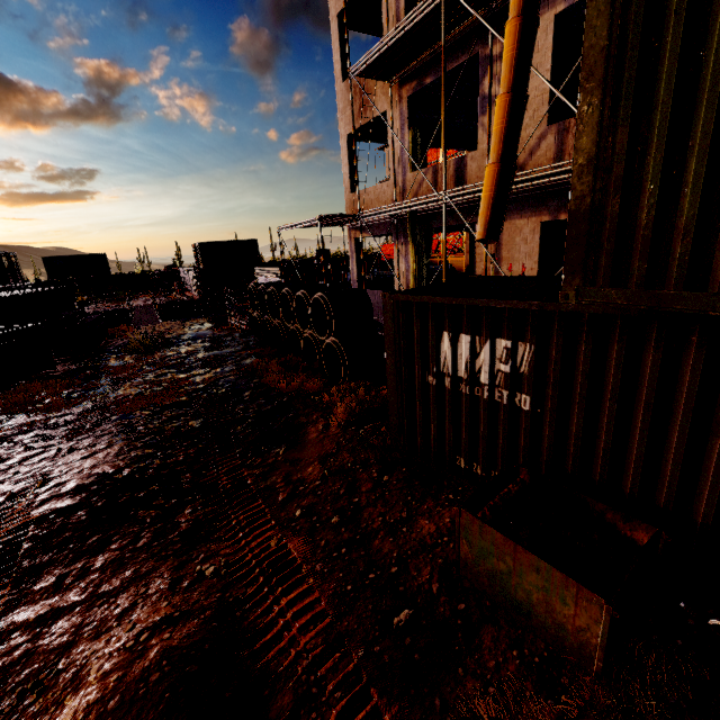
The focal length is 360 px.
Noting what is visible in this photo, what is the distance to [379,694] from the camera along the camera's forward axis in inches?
103

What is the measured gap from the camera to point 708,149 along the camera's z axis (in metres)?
2.37

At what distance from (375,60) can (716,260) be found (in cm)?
1124

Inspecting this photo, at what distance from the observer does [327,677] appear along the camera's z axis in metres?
2.74

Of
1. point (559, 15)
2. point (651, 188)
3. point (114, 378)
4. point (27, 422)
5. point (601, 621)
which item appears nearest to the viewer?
point (601, 621)

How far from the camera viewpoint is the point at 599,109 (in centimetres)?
286

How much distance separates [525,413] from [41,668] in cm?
506

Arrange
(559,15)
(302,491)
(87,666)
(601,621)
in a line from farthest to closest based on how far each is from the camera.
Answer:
(559,15), (302,491), (87,666), (601,621)

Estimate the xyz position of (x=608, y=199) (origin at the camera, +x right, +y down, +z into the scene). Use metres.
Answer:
(2.04, -1.32, 2.96)

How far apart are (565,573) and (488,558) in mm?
714

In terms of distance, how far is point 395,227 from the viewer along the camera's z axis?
43.6 ft

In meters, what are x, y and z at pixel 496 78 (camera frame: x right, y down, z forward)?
(3.33, -6.87, 8.77)

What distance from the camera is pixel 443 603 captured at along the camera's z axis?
3.33 meters

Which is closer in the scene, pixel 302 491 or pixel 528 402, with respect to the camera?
pixel 528 402

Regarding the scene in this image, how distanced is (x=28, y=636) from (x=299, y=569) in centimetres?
251

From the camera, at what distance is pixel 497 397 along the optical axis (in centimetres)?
424

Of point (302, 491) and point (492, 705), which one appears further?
point (302, 491)

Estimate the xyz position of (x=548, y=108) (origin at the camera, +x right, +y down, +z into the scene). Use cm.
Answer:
(405, -540, 774)

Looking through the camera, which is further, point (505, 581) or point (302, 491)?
point (302, 491)

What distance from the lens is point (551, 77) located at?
25.5 ft

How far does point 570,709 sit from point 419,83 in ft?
44.8

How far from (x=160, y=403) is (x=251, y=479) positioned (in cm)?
470

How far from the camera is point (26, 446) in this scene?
23.5 ft
